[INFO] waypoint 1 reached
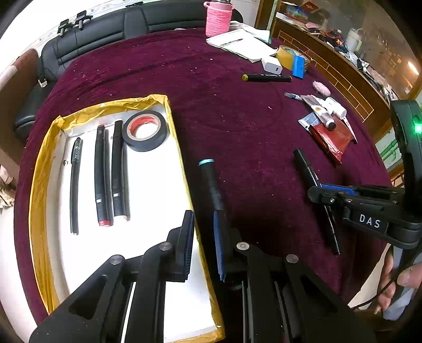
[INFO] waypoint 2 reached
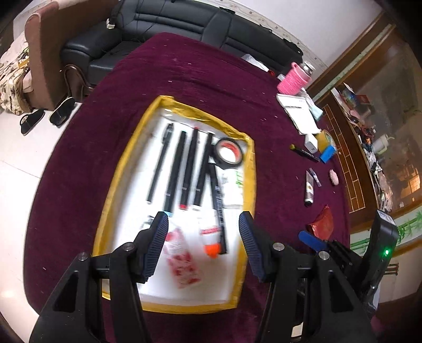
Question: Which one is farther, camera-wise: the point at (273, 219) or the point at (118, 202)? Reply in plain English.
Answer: The point at (273, 219) is further away.

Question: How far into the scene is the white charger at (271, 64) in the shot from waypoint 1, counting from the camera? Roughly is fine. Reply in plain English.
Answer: Roughly 31 cm from the viewpoint.

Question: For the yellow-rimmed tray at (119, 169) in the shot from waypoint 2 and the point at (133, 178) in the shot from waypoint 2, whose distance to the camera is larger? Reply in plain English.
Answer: My answer is the point at (133, 178) in the shot from waypoint 2.

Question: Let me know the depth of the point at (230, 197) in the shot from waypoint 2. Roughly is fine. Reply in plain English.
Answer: It's roughly 25 cm from the lens.

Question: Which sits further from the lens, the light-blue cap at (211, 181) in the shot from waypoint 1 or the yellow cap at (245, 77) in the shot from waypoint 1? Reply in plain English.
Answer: I think the yellow cap.

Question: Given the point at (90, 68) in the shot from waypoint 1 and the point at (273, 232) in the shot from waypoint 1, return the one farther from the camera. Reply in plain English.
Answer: The point at (90, 68) in the shot from waypoint 1 sits farther back.

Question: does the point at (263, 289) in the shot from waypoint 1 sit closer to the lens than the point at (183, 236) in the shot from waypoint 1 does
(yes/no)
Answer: Yes

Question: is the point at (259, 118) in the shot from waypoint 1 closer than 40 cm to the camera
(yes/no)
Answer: Yes

